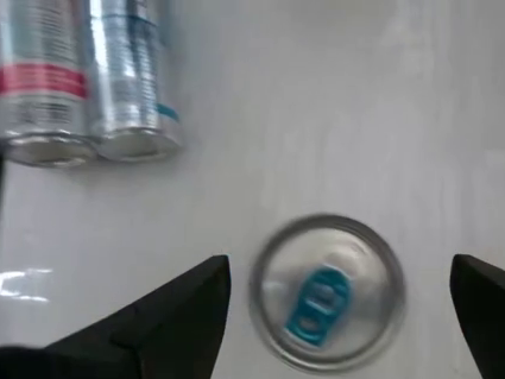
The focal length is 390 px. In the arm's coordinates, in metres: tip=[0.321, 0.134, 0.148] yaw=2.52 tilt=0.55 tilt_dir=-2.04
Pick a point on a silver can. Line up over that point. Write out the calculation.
Silver can: at (327, 284)
Where the gripper would land: (343, 281)
Error right in the image ≈ -0.005 m
Error up in the image ≈ -0.001 m
Image right, in the arm's axes = (cos(yaw), sin(yaw)) = (cos(2.52), sin(2.52)) = (-0.813, 0.582)
Image up, in the arm's axes = (-sin(yaw), cos(yaw)) = (-0.582, -0.813)
Move = error right × image right + error up × image up = -0.005 × (-0.813, 0.582) + (-0.001) × (-0.582, -0.813) = (0.005, -0.002) m
Target = tip + move = (0.321, 0.134) + (0.005, -0.002) = (0.326, 0.132) m
Length of the move = √(0.005² + (-0.002)²) = 0.005 m
Lined up before moving (within 0.02 m)? 0.005 < 0.02, so yes
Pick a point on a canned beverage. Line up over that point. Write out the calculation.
Canned beverage: at (37, 77)
Where the gripper would land: (343, 281)
Error right in the image ≈ -0.175 m
Error up in the image ≈ 0.118 m
Image right, in the arm's axes = (cos(yaw), sin(yaw)) = (cos(2.52), sin(2.52)) = (-0.813, 0.582)
Image up, in the arm's axes = (-sin(yaw), cos(yaw)) = (-0.582, -0.813)
Move = error right × image right + error up × image up = -0.175 × (-0.813, 0.582) + 0.118 × (-0.582, -0.813) = (0.074, -0.198) m
Target = tip + move = (0.321, 0.134) + (0.074, -0.198) = (0.395, -0.064) m
Length of the move = √(0.074² + (-0.198)²) = 0.211 m
Lined up before moving (within 0.02 m)? 0.211 ≥ 0.02, so no
